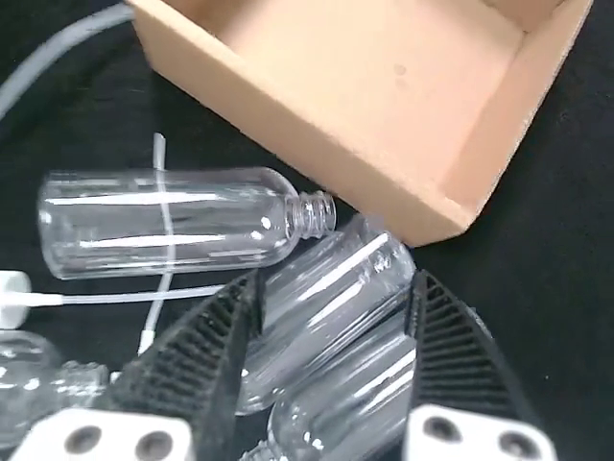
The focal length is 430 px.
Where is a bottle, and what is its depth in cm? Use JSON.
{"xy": [148, 221], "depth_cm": 17.7}
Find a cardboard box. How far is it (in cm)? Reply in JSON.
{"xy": [401, 103], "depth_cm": 22.7}
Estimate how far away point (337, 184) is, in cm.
20.2
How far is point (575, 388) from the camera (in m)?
0.21
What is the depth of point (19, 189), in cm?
19.5
